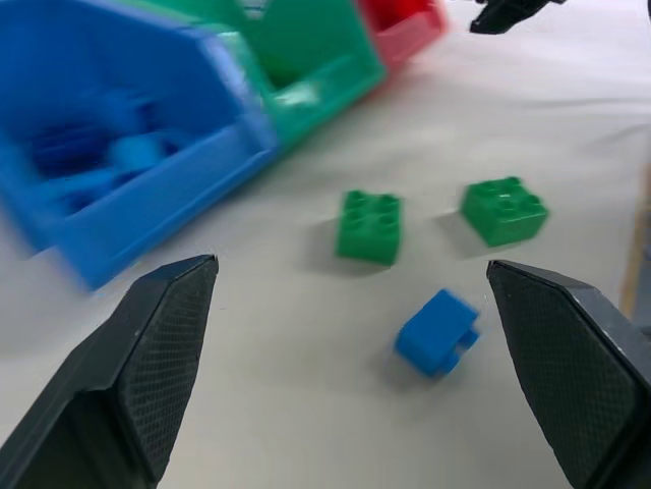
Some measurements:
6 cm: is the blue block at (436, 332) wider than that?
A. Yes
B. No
B

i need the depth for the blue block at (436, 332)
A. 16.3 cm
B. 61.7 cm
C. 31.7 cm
A

